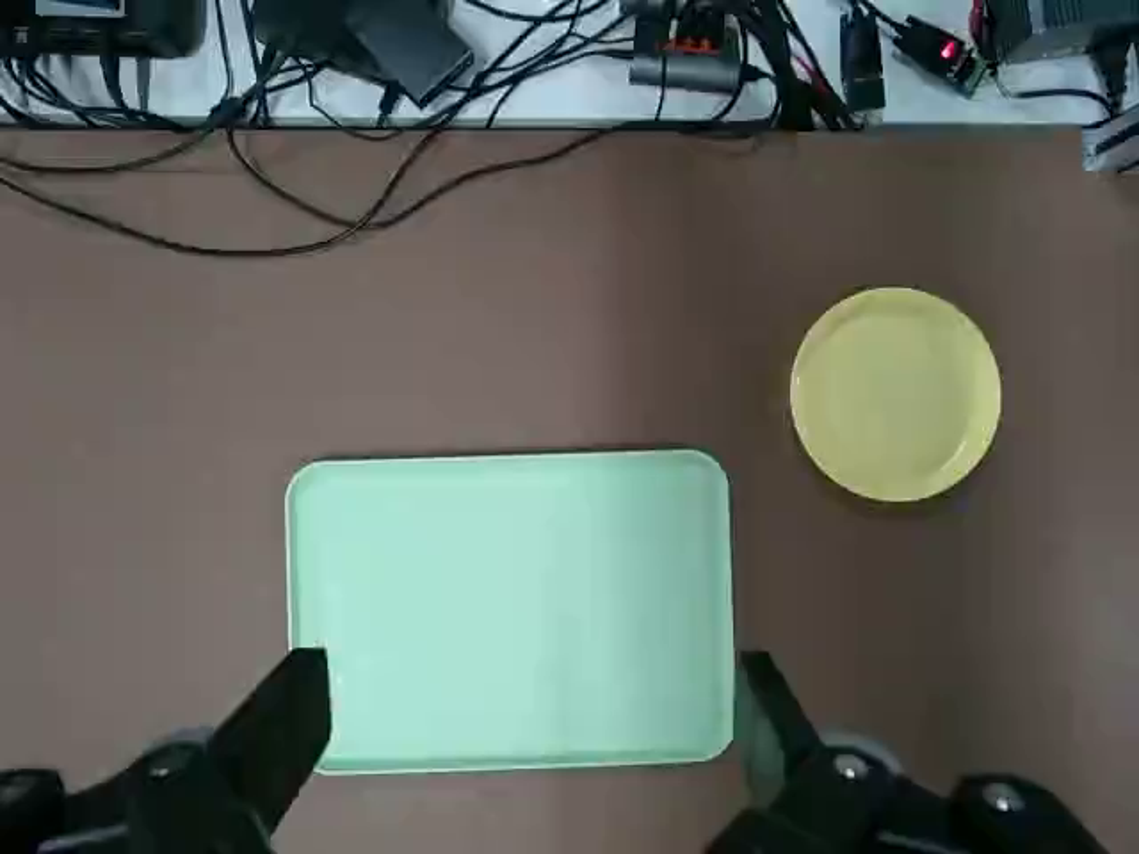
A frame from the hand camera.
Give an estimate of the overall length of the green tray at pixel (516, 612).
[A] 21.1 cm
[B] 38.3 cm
[B] 38.3 cm

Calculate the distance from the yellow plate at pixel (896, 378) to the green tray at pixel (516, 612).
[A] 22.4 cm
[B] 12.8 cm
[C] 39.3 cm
[C] 39.3 cm

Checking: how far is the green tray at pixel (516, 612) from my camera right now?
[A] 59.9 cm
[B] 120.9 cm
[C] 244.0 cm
[A] 59.9 cm

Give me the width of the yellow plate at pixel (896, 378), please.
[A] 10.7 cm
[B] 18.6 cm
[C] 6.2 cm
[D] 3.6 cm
[B] 18.6 cm

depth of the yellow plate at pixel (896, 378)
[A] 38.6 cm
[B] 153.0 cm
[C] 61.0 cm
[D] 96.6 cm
[C] 61.0 cm

